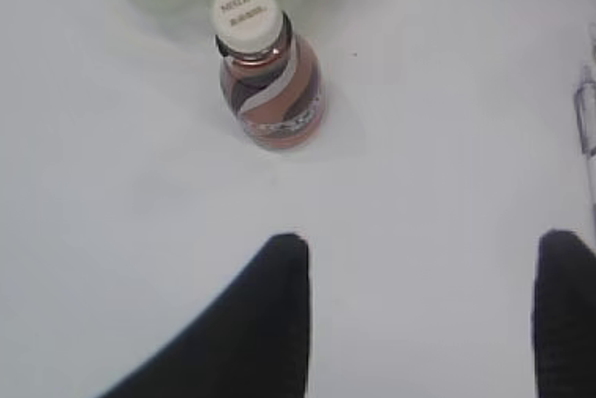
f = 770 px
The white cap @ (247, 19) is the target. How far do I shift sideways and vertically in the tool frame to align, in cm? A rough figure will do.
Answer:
left 8, down 3
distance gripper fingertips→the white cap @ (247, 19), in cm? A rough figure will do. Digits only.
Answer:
26
